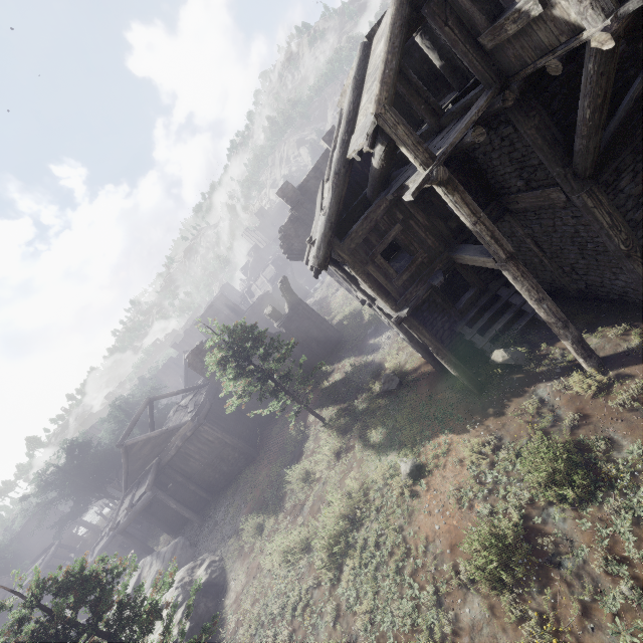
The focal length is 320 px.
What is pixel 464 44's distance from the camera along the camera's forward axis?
21.3 ft

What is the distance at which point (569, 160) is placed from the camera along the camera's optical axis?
715 cm

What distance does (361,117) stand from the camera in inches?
320

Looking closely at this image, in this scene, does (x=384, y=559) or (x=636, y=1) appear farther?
(x=384, y=559)

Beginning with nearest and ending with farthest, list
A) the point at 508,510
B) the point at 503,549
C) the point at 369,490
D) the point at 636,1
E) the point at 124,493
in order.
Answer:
the point at 636,1 < the point at 503,549 < the point at 508,510 < the point at 369,490 < the point at 124,493

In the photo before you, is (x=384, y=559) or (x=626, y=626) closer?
(x=626, y=626)

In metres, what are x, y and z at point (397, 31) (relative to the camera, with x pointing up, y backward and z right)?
(5.69, -6.31, 1.49)

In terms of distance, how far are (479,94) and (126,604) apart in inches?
652

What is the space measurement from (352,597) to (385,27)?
595 inches

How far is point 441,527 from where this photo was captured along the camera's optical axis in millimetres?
9242

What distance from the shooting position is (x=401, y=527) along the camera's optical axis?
33.6 feet

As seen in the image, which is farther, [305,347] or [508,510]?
[305,347]

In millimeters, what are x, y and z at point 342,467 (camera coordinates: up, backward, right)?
(-6646, -14617, 936)

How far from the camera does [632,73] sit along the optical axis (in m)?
6.95

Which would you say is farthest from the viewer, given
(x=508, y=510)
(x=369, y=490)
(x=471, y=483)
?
(x=369, y=490)

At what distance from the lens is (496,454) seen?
9477 mm

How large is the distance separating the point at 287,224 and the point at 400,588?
71.7ft

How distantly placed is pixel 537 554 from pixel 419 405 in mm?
6649

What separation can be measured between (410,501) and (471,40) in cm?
1234

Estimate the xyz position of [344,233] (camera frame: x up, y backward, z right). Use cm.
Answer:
(321, -1174, 83)

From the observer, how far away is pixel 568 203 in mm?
8000

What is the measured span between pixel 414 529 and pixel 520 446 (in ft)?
13.3

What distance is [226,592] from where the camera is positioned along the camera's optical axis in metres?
14.9
